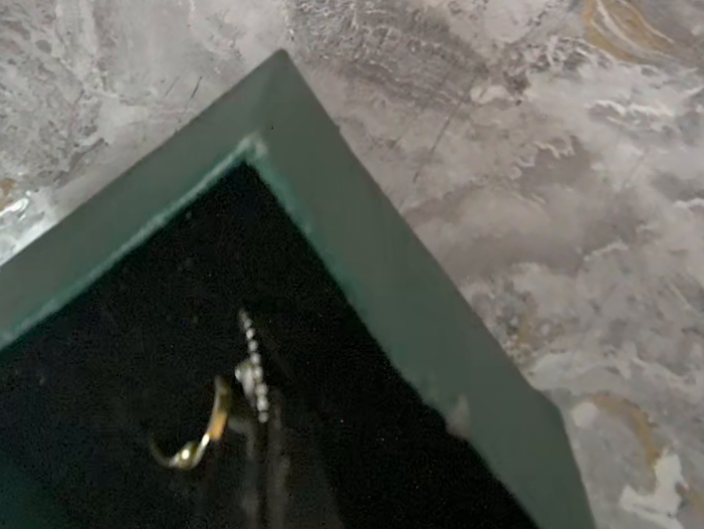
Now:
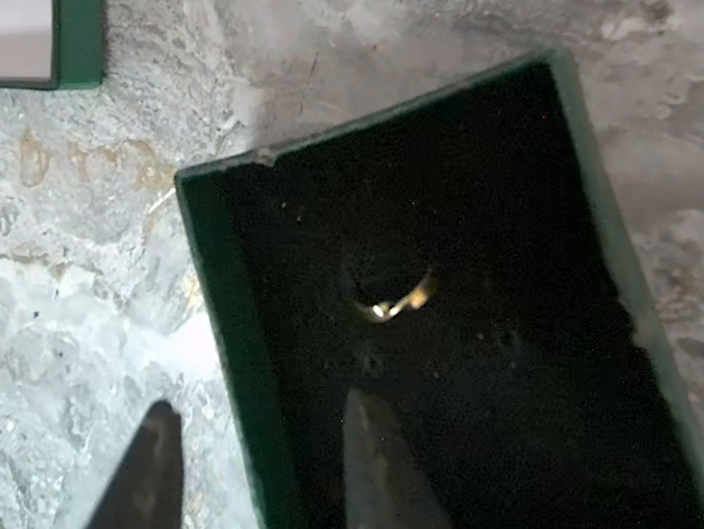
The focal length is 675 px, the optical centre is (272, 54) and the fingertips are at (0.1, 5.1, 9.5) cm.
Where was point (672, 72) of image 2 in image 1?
[525, 138]
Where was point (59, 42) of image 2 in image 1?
out of view
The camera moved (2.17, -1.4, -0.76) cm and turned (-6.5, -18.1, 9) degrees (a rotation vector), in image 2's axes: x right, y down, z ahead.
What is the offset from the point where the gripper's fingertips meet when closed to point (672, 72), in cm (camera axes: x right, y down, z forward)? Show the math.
In image 1: (525, 138)
Lens distortion: small
With the camera's turn undone = (525, 138) rotated by (6.5, 18.1, -9) degrees = (815, 2)
Shift in x = 815 - 672 = 143 px
Pixels from centre = 815 - 272 = 543 px
Depth = (focal length × move right - pixels from centre × move ahead) / shift = (675 × 2.17 - 543 × (-0.76)) / 143 = (1464.75 - (-412.68)) / 143 = 1877.43 / 143 = 13.1 cm
Right of the camera = (x - centre x) × depth / focal length = (672 - 272) × 13.1 / 675 = 7.8 cm
Down from the camera = (y - centre y) × depth / focal length = (72 - 54) × 13.1 / 675 = 0.3 cm
From the fingertips = (right, down, depth) - fingertips = (7.8, 0.3, 13.1) - (0.1, 5.1, 9.5) = (7.7, -4.8, 3.6) cm
Between the fingers? no
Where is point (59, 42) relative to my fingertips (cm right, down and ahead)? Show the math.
In image 1: out of view, so can't triangulate
Depth ≈ 17.5 cm
Right of the camera = (x - centre x) × depth / focal length = (59 - 272) × 17.5 / 675 = -5.5 cm
Down from the camera = (y - centre y) × depth / focal length = (42 - 54) × 17.5 / 675 = -0.3 cm
From the fingertips = (right, down, depth) - fingertips = (-5.5, -0.3, 17.5) - (0.1, 5.1, 9.5) = (-5.6, -5.4, 8.0) cm
Between the fingers? no
